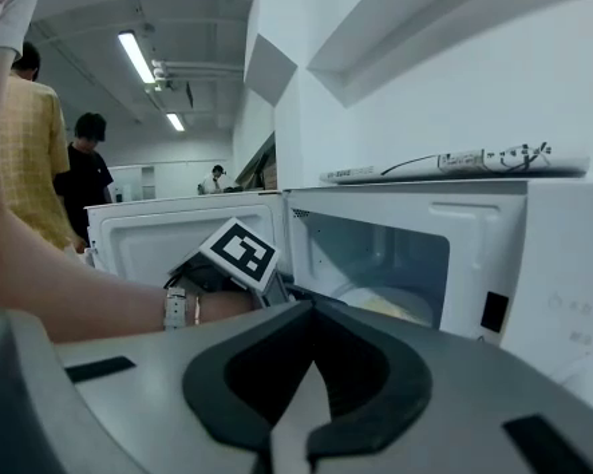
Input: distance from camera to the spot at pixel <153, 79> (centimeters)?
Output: 224.4 centimeters.
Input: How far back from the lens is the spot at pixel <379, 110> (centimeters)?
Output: 52.6 centimeters.
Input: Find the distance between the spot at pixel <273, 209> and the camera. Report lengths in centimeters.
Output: 35.3 centimeters.
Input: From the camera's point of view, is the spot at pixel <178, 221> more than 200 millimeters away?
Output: Yes.
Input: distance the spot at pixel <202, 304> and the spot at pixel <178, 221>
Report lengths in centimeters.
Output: 20.2 centimeters.
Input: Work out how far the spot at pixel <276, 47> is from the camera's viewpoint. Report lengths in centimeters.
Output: 55.9 centimeters.
